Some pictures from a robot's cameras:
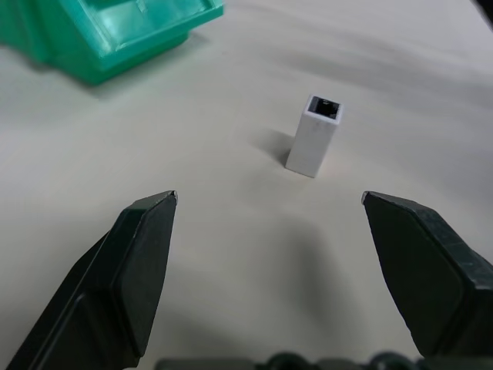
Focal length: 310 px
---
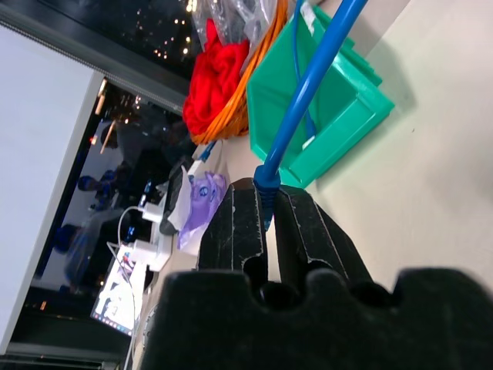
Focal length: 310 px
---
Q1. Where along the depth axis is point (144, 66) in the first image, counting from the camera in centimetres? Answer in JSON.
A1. {"answer_cm": 20.1}

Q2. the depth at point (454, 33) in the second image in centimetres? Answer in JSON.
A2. {"answer_cm": 21.9}

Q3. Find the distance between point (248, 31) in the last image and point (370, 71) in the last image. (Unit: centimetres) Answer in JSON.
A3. {"answer_cm": 18.5}

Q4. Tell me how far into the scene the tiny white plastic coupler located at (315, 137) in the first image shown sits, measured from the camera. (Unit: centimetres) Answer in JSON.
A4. {"answer_cm": 13.9}

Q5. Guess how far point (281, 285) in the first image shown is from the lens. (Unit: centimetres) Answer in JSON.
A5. {"answer_cm": 10.7}

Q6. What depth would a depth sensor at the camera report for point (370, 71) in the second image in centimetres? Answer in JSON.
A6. {"answer_cm": 26.6}

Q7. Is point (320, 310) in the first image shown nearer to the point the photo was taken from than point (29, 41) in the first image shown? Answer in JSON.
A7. {"answer": true}

